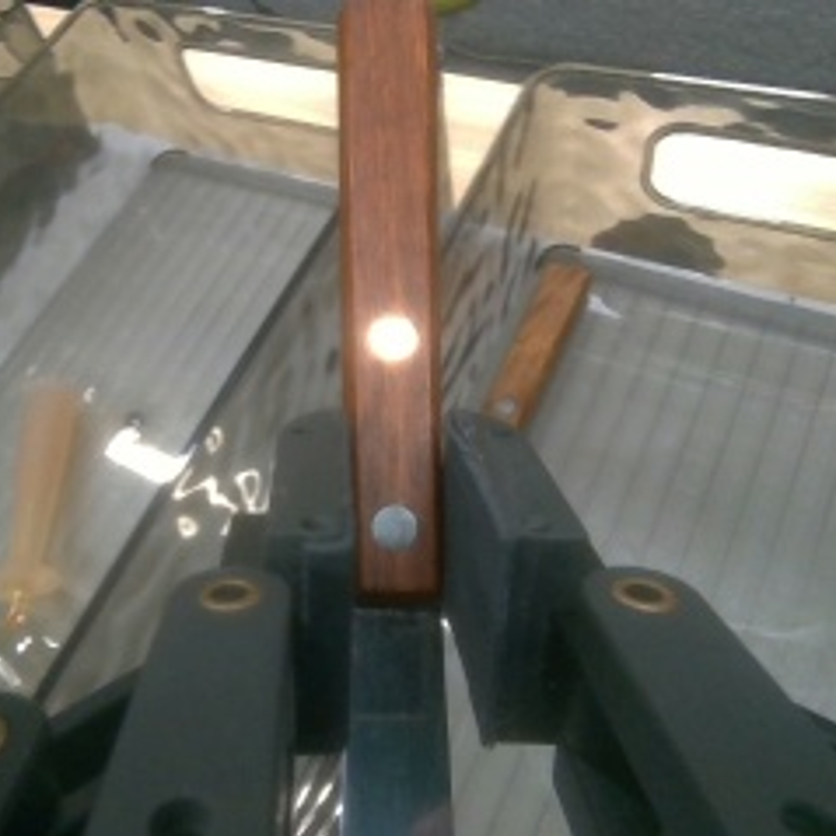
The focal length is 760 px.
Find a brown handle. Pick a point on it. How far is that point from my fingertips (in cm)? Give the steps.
Where the fingertips would meet: pixel (387, 464), depth ≈ 11.2 cm
Brown handle: pixel (404, 43), depth ≈ 9.4 cm
Ahead = object depth - fingertip depth = 9.4 - 11.2 = -1.8 cm
Right of the fingertips ≈ 0.1 cm
Down from the fingertips ≈ -5.3 cm
Total distance = √(ahead² + right² + down²) = √((-1.8)² + 0.1² + (-5.3)²) = 5.6 cm
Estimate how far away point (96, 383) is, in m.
0.298
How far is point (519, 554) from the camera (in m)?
0.070
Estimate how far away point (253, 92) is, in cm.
29.5
